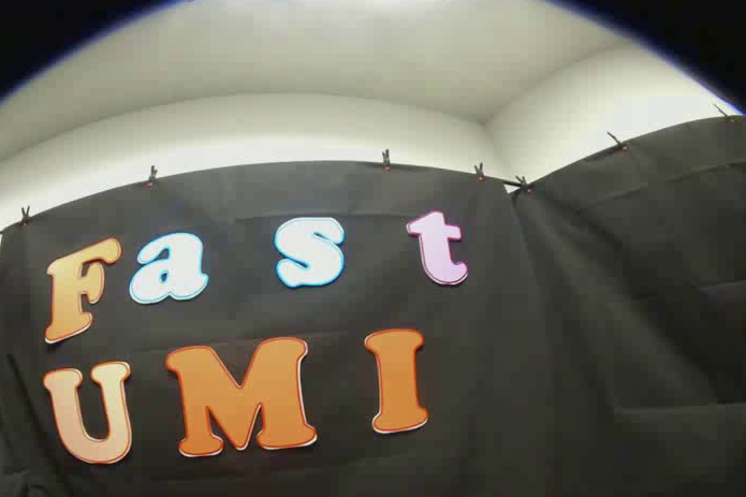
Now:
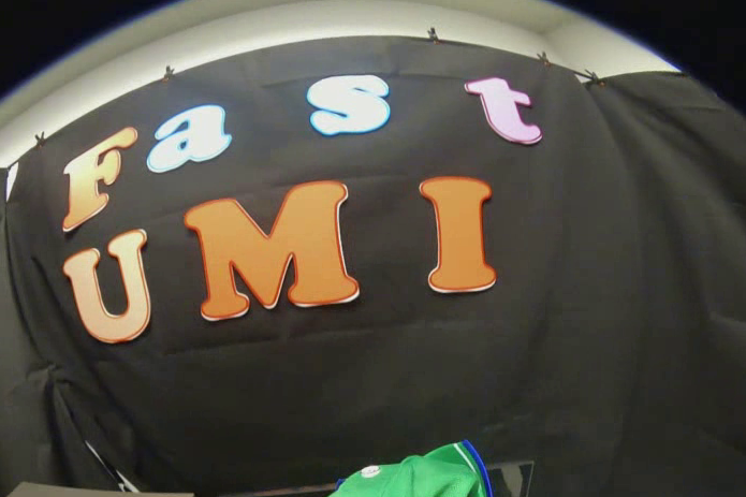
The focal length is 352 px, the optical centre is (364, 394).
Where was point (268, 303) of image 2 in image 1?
[240, 445]
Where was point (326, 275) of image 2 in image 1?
[290, 423]
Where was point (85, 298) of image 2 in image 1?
[65, 417]
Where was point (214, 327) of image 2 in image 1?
[190, 462]
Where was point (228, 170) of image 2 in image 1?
[204, 313]
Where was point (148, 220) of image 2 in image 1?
[131, 352]
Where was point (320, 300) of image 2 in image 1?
[284, 444]
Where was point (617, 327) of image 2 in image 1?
[535, 439]
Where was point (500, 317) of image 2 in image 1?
[433, 445]
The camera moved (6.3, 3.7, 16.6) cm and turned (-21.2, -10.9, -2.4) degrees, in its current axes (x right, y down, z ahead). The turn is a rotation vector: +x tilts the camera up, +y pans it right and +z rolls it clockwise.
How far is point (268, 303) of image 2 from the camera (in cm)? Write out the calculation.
In image 1: (240, 445)
Lens distortion: too large to triangulate
Depth ≈ 80.4 cm
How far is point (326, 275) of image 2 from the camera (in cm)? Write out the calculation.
In image 1: (290, 423)
Lens distortion: too large to triangulate
Depth ≈ 77.6 cm
